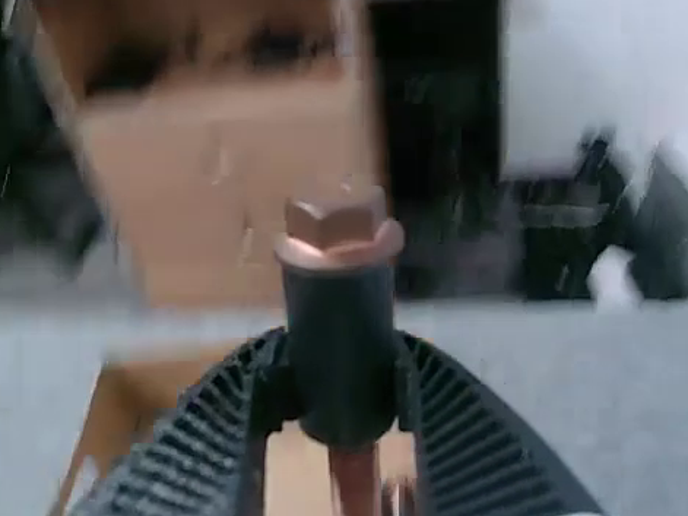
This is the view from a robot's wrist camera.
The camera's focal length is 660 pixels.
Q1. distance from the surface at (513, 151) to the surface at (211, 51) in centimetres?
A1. 71

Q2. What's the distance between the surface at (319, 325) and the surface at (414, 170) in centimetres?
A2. 141

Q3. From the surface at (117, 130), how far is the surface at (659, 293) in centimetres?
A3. 91

